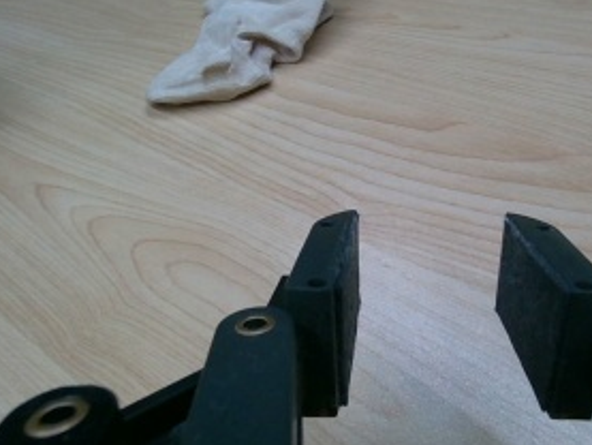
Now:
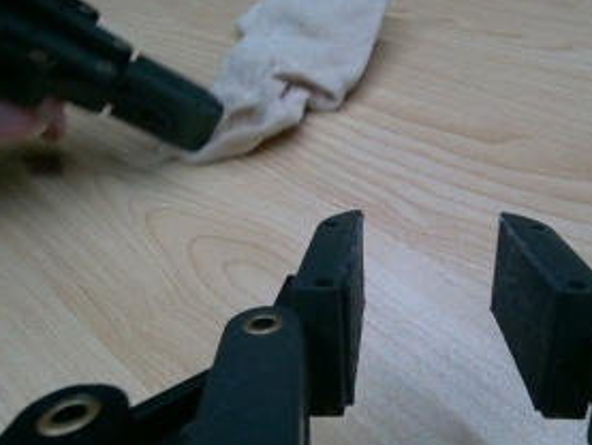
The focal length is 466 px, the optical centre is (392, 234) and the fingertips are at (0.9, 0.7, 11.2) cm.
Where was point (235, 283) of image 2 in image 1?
[178, 283]
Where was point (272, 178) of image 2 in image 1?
[214, 178]
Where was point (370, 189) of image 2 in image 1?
[311, 183]
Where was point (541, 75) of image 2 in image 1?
[479, 64]
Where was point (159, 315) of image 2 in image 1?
[101, 319]
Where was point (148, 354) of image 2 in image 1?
[90, 358]
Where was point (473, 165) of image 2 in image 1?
[411, 154]
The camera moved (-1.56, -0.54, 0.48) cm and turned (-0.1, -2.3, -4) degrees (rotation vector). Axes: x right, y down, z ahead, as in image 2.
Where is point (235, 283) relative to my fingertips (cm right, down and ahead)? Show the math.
In image 1: (178, 283)
Lens distortion: small
With the camera's turn undone = (178, 283) rotated by (0.1, 2.3, 4) degrees = (197, 267)
Disparity in x = 197 - 235 = -38 px
Pixels from centre = 197 - 392 = -195 px
Depth = (focal length × move right - pixels from centre × move ahead) / disparity = (466 × (-1.56) - (-195) × 0.48) / (-38) = (-726.96 - (-93.6)) / (-38) = -633.36 / (-38) = 16.7 cm
Right of the camera = (x - centre x) × depth / focal length = (235 - 392) × 16.7 / 466 = -5.6 cm
Down from the camera = (y - centre y) × depth / focal length = (283 - 234) × 16.7 / 466 = 1.8 cm
From the fingertips = (right, down, depth) - fingertips = (-5.6, 1.8, 16.7) - (0.9, 0.7, 11.2) = (-6.5, 1.1, 5.5) cm
Between the fingers? no
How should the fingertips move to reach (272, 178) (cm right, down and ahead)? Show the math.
In image 1: (214, 178)
Lens distortion: small
With the camera's turn undone = (214, 178) rotated by (0.1, 2.3, 4) degrees = (239, 167)
Disparity in x = 239 - 272 = -33 px
Pixels from centre = 239 - 392 = -153 px
Depth = (focal length × move right - pixels from centre × move ahead) / disparity = (466 × (-1.56) - (-153) × 0.48) / (-33) = (-726.96 - (-73.44)) / (-33) = -653.52 / (-33) = 19.8 cm
Right of the camera = (x - centre x) × depth / focal length = (272 - 392) × 19.8 / 466 = -5.1 cm
Down from the camera = (y - centre y) × depth / focal length = (178 - 234) × 19.8 / 466 = -2.4 cm
From the fingertips = (right, down, depth) - fingertips = (-5.1, -2.4, 19.8) - (0.9, 0.7, 11.2) = (-6.0, -3.1, 8.6) cm
Between the fingers? no
